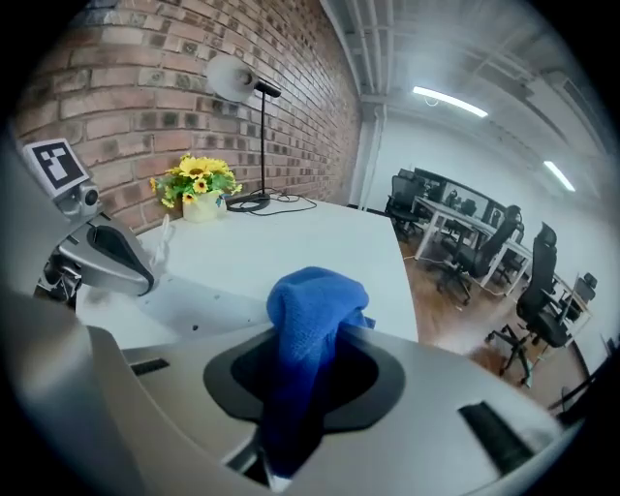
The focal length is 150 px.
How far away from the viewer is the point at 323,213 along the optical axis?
1.664 ft

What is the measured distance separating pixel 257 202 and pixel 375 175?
11.054 feet

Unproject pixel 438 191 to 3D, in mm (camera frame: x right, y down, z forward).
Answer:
(2993, -1272, 2579)

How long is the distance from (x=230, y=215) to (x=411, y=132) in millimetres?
3922

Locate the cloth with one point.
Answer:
[315,311]

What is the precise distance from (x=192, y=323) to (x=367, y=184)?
370.9 centimetres

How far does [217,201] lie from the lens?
0.311 metres

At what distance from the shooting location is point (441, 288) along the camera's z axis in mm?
1375

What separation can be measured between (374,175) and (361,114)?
1.415 m

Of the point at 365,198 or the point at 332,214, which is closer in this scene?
the point at 332,214

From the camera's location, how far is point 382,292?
203 millimetres

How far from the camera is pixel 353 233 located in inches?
14.88

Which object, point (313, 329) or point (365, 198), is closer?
point (313, 329)

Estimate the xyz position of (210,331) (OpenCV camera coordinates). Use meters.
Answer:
(-0.102, 0.089, 0.124)

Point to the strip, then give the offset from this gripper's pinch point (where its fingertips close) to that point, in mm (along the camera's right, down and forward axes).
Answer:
(199,302), offset (-128, 17, 44)

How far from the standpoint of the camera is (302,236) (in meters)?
0.331

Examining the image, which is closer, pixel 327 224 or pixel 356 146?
pixel 327 224

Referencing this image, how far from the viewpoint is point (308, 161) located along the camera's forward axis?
1032mm

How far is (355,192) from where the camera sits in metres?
3.415
